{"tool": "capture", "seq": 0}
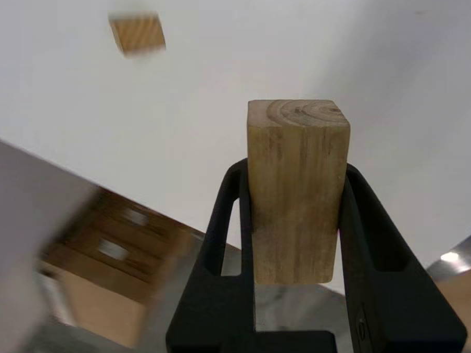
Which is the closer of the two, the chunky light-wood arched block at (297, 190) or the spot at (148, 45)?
the chunky light-wood arched block at (297, 190)
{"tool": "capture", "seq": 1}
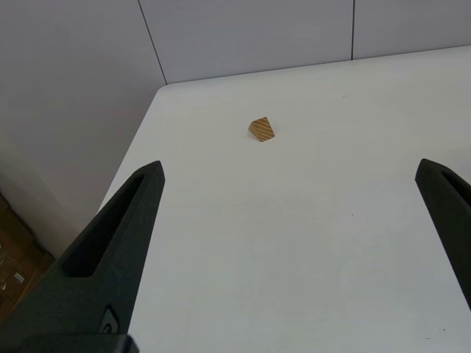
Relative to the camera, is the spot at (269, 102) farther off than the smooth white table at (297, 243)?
yes
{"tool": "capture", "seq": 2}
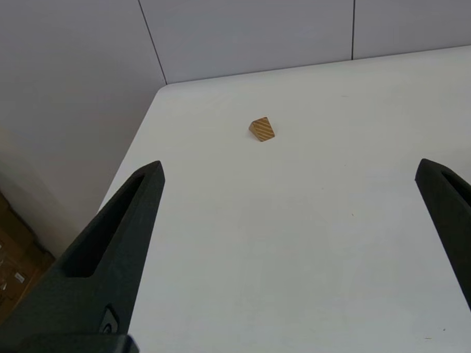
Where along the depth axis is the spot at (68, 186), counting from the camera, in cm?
94.0cm
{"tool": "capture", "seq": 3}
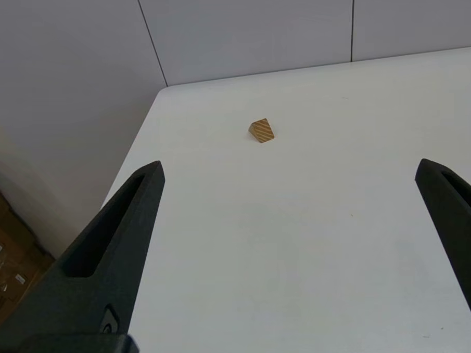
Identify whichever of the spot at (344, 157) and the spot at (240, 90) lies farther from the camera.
the spot at (240, 90)
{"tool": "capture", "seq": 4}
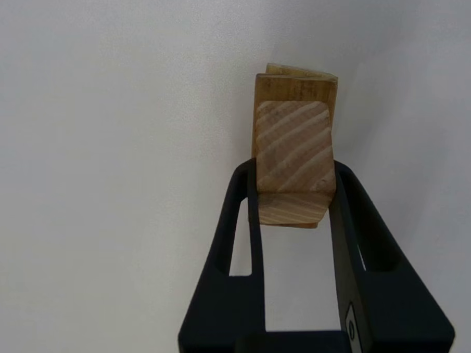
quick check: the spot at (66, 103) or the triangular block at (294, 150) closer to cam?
the triangular block at (294, 150)
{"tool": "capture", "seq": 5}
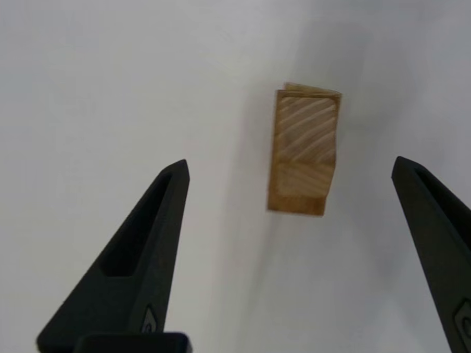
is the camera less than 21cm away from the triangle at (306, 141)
yes
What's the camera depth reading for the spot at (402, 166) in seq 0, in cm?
28.5cm
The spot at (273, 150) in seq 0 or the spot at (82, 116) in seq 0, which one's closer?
the spot at (273, 150) in seq 0
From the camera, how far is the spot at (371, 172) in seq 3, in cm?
42.2cm
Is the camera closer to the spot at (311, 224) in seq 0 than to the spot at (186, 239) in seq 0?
yes
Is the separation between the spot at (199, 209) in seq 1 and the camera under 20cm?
no
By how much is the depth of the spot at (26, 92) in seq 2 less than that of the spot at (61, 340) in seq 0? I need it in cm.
130.3cm
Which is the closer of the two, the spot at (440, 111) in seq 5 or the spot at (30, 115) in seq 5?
the spot at (440, 111) in seq 5
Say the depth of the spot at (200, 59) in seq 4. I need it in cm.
15.9cm
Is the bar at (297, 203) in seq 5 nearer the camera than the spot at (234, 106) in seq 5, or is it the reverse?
the bar at (297, 203) in seq 5
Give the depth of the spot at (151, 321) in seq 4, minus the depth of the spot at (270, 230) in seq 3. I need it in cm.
-16.1cm
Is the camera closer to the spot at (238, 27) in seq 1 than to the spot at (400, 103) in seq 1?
no
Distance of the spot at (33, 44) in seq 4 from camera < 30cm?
yes
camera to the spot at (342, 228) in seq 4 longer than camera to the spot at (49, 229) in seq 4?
no
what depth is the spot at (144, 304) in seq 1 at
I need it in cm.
33.5cm
